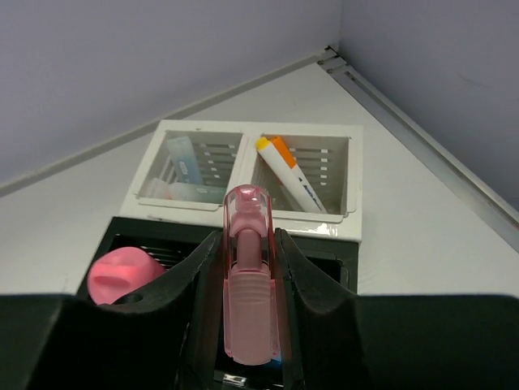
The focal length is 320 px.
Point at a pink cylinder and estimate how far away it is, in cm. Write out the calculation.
Location: (120, 276)
Opposite edges: (88, 290), (149, 256)
Size in the image = √((149 − 88)² + (290 − 256)²) = 70 px
Physical size ≈ 4.2 cm
Depth = focal length × physical size / size in the image = 320 × 4.2 / 70 = 19.2 cm
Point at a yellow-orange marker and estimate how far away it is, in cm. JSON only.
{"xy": [288, 172], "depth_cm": 26.6}
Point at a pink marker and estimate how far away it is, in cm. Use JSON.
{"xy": [248, 276], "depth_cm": 13.3}
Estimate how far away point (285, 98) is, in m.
0.490
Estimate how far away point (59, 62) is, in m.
0.406
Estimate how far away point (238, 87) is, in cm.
52.7
